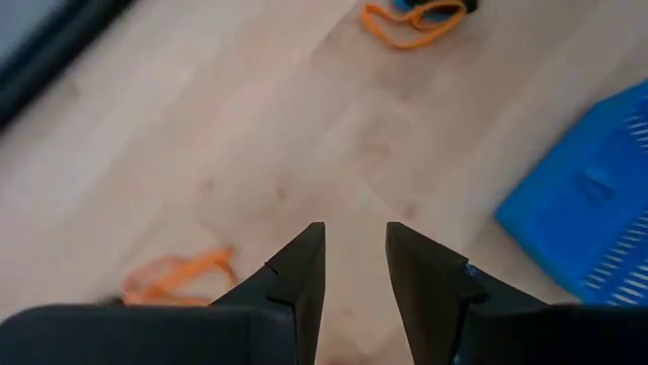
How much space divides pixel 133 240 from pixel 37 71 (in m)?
0.126

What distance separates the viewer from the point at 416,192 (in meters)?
0.252

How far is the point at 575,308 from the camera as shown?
3.7 centimetres

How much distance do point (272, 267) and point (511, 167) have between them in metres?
0.247

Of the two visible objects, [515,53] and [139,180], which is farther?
[515,53]

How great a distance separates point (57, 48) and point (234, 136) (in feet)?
0.405

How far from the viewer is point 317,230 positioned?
0.319ft

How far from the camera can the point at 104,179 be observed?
9.02 inches

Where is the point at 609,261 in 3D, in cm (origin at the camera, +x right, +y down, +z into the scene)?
(22.3, 5.9, 25.6)

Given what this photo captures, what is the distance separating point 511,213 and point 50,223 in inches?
12.95

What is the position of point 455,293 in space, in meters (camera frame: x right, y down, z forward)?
(0.025, 0.021, 0.062)

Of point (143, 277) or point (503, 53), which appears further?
point (503, 53)

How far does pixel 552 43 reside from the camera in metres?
0.260

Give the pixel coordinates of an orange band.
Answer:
(178, 278)

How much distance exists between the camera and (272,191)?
24.1 cm

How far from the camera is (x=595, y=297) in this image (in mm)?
241

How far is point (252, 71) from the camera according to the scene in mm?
237
